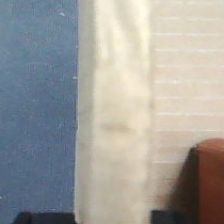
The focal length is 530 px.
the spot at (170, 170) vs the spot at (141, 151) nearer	spot at (141, 151)
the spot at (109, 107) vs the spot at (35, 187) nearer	spot at (109, 107)
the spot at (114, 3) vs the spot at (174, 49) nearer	spot at (114, 3)
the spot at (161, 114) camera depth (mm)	253
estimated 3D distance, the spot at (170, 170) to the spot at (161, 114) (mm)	27
